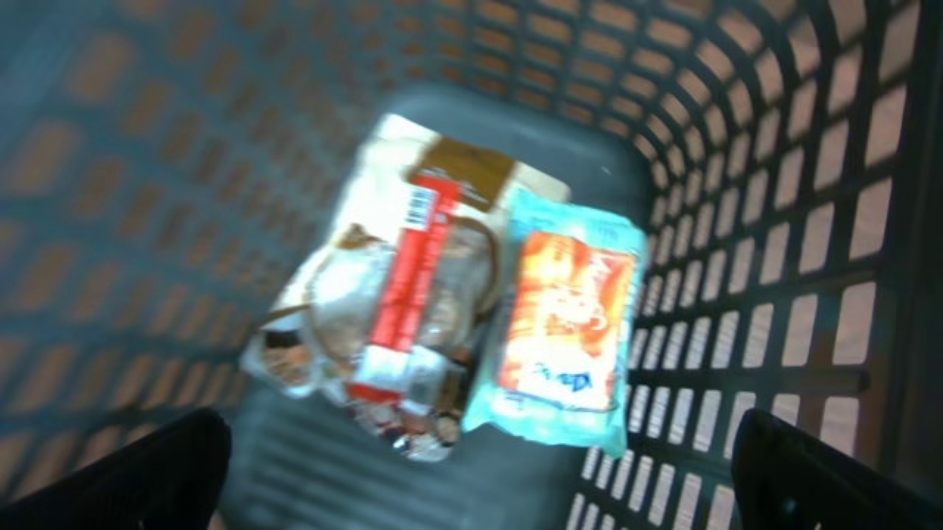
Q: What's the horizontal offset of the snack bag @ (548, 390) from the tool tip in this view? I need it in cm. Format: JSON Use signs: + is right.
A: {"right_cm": 3.5}
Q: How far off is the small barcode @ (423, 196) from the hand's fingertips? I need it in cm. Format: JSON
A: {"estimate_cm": 25.8}
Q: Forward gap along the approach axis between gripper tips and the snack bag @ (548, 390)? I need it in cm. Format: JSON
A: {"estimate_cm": 10.0}
